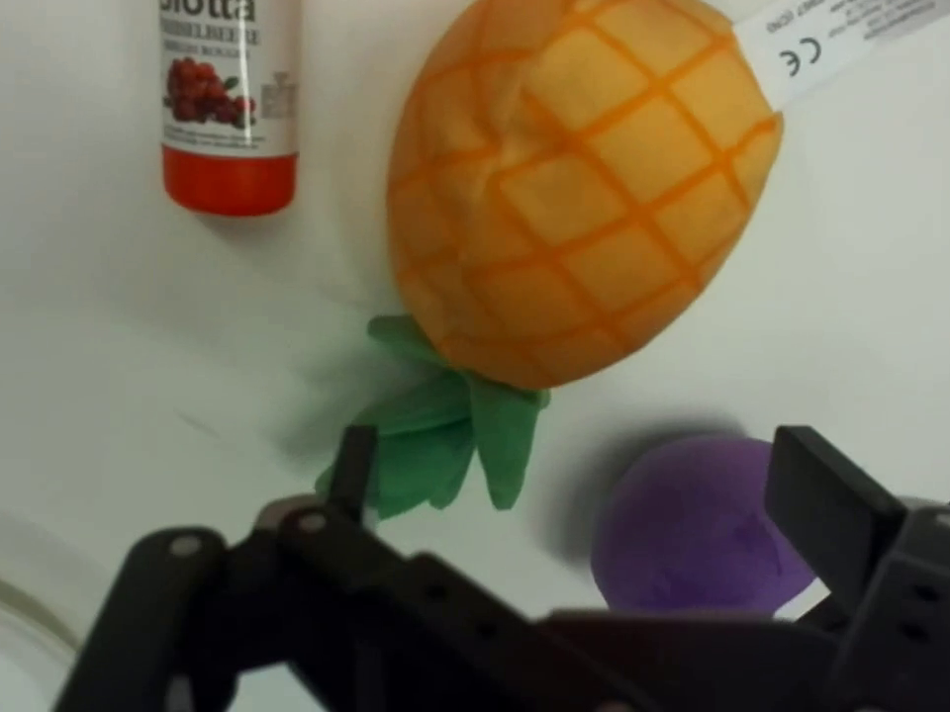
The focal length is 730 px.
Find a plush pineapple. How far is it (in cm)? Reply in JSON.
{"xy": [591, 132], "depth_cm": 14.2}
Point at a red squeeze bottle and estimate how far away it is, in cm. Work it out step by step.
Pixel: (231, 38)
Edge pixels: (163, 108), (295, 108)
Apparent size = 295 - 163 = 132 px
Real size ≈ 2.9 cm
Depth = focal length × real size / apparent size = 730 × 2.9 / 132 = 16.0 cm
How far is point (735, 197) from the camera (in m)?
0.150
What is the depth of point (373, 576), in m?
0.096
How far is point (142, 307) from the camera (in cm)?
20.9
